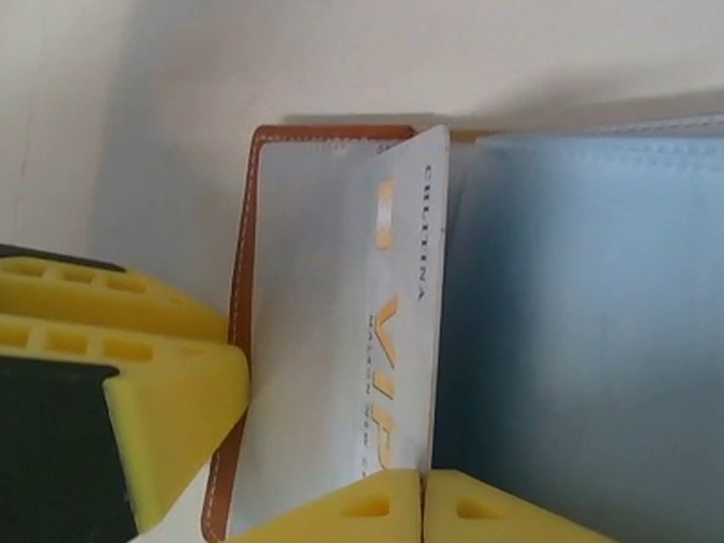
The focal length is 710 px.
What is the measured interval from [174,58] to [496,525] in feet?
0.663

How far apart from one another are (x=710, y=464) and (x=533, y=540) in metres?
0.023

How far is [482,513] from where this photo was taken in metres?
0.080

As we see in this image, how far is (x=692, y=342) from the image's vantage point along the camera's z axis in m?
0.079

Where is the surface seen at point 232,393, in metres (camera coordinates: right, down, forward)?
(-0.029, 0.028, 0.164)

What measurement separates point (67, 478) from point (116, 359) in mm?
26

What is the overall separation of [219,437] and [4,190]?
0.296m

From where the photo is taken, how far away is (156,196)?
0.236 meters

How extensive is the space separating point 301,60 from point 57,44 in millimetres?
227

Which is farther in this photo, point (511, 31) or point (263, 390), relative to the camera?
point (263, 390)

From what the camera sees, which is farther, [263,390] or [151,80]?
[151,80]

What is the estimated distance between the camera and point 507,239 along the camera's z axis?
0.349ft

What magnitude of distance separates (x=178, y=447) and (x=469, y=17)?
10.4 centimetres

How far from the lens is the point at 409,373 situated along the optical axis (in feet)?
0.341

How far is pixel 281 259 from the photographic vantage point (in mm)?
162

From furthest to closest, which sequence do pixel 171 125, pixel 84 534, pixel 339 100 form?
pixel 171 125 → pixel 339 100 → pixel 84 534

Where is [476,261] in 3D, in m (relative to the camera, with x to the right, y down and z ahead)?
(0.018, -0.002, 0.113)

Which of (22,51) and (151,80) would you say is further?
(22,51)

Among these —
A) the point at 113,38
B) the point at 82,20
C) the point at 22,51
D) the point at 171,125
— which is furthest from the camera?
the point at 22,51

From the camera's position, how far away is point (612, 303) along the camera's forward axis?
0.291ft

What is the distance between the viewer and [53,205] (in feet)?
1.057

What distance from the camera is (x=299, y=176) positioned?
0.160m

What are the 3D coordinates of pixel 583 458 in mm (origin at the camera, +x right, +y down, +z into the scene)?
(29, 24, 91)
